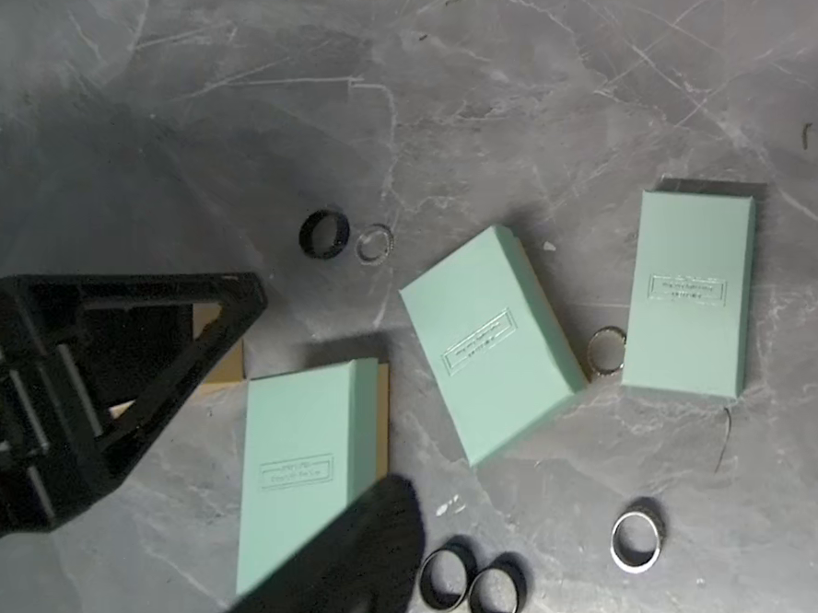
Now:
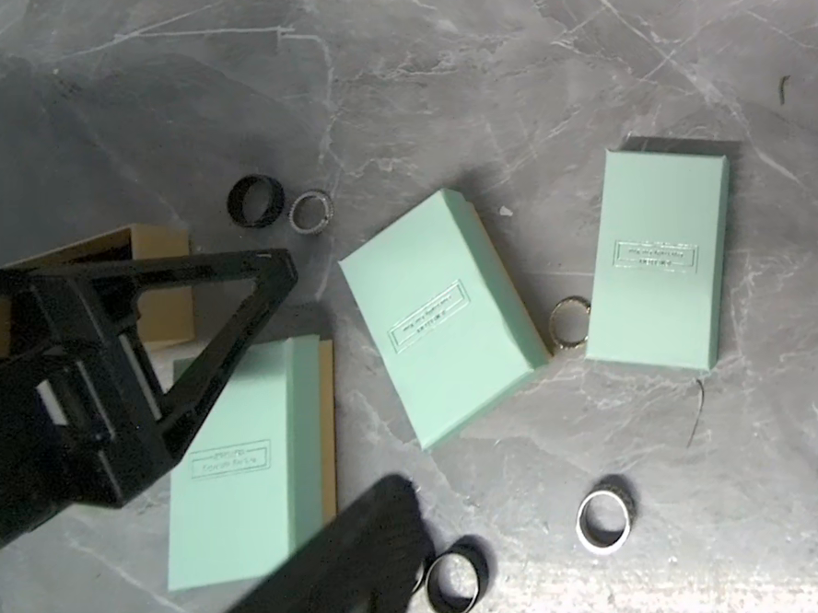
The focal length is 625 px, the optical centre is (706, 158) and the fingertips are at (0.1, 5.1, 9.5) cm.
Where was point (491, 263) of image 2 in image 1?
[535, 294]
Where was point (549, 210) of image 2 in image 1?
[589, 245]
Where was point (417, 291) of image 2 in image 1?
[468, 318]
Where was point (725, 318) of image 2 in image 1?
[751, 349]
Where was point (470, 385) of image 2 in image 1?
[514, 408]
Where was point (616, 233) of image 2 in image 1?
[651, 267]
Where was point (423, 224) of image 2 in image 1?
[474, 256]
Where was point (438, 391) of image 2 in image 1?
[485, 413]
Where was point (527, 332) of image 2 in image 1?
[567, 359]
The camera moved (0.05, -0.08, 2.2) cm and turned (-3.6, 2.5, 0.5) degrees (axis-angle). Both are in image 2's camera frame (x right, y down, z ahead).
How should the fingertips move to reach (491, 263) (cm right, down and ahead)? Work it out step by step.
In image 1: (535, 294)
Lens distortion: small
Without the rotation = (535, 294) rotated by (3.6, -2.5, -0.5) degrees = (509, 256)
Parallax in x = 509 - 491 = 18 px
Pixels from centre = 509 - 706 = -197 px
Depth = (focal length · move right - pixels from centre · move ahead) / parallax = (625 · 0.05 - (-197) · 2.2) / 18 = (31.25 - (-433.4)) / 18 = 464.65 / 18 = 25.8 cm
Right of the camera ≈ -8.9 cm
Down from the camera ≈ 4.1 cm
From the fingertips = (right, down, depth) - fingertips = (-8.9, 4.1, 25.8) - (0.1, 5.1, 9.5) = (-9.0, -1.0, 16.3) cm
Would the fingertips close on that exact spot? no
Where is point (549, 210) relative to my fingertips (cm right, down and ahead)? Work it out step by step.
In image 1: (589, 245)
Lens distortion: small
Without the rotation = (589, 245) rotated by (3.6, -2.5, -0.5) degrees = (562, 207)
Parallax in x = 562 - 549 = 13 px
Pixels from centre = 562 - 706 = -144 px
Depth = (focal length · move right - pixels from centre · move ahead) / parallax = (625 · 0.05 - (-144) · 2.2) / 13 = (31.25 - (-316.8)) / 13 = 348.05 / 13 = 26.8 cm
Right of the camera = (x - centre x) · depth / focal length = (549 - 706) · 26.8 / 625 = -6.7 cm
Down from the camera = (y - centre y) · depth / focal length = (210 - 158) · 26.8 / 625 = 2.2 cm
From the fingertips = (right, down, depth) - fingertips = (-6.7, 2.2, 26.8) - (0.1, 5.1, 9.5) = (-6.8, -2.9, 17.3) cm
Would the fingertips close on that exact spot? no
